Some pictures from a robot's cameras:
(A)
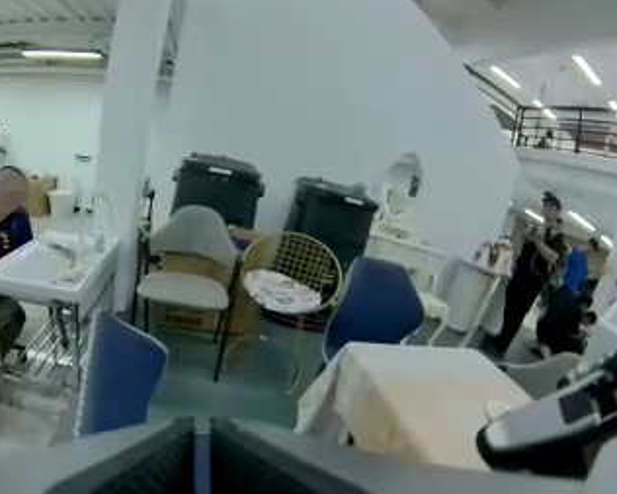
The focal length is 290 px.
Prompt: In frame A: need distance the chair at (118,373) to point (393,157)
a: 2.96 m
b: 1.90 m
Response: a

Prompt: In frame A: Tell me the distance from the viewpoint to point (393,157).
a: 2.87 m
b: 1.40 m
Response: a

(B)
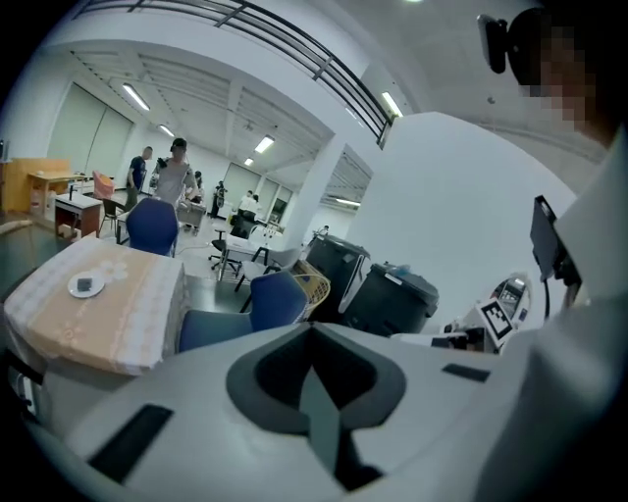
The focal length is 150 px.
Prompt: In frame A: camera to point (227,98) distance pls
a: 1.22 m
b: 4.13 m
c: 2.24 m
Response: c

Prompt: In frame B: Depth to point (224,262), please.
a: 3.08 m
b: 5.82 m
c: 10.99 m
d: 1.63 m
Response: d

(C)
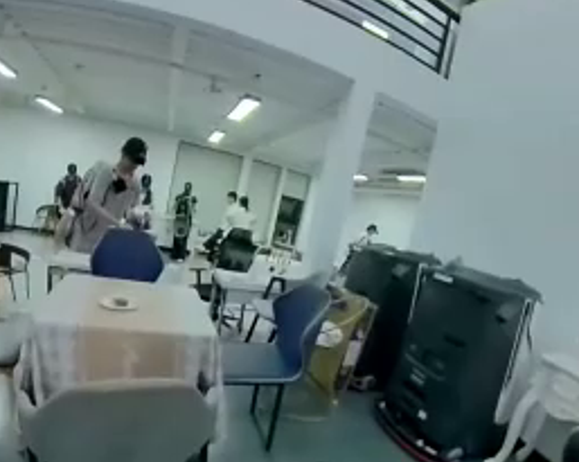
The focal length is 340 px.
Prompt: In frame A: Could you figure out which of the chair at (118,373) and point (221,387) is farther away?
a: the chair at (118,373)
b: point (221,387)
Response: b

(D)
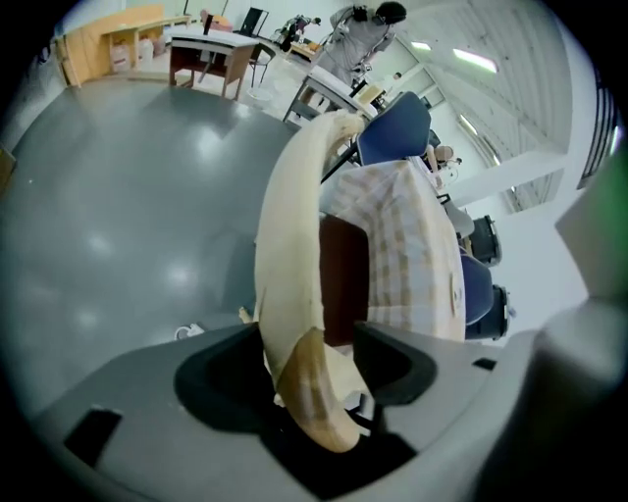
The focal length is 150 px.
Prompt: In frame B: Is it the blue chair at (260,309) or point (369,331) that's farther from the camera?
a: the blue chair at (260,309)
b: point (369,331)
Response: b

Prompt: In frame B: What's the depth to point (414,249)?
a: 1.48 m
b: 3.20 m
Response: a

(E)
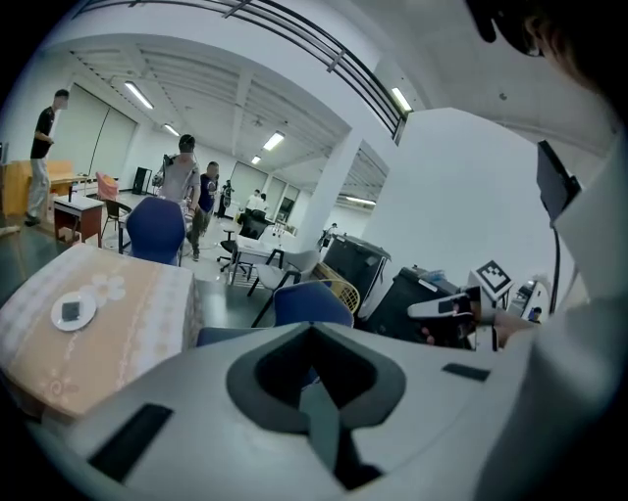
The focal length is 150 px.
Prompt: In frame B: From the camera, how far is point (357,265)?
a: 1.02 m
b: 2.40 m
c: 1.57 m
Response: c

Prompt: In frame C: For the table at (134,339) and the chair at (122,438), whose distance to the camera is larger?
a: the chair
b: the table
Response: b

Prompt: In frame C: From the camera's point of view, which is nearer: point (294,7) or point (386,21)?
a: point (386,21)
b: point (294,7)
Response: b

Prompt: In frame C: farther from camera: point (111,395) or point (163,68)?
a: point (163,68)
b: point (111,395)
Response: a

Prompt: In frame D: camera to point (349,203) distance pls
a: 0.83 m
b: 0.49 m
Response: b

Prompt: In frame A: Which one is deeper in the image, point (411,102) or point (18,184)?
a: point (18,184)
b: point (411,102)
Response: b

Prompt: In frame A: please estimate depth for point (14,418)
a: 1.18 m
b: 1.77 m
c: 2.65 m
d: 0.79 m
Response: d

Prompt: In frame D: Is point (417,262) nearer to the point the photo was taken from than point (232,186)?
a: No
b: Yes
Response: b

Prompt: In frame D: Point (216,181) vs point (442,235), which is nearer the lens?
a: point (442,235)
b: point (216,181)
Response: a

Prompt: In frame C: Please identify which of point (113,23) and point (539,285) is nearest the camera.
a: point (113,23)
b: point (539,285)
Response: b

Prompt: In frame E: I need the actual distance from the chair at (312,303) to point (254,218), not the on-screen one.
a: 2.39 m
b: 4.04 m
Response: a

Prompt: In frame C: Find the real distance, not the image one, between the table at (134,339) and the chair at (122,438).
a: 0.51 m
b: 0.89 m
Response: a

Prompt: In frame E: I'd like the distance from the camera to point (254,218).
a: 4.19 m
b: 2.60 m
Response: b

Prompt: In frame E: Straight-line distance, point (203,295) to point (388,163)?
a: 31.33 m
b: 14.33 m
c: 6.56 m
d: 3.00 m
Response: d

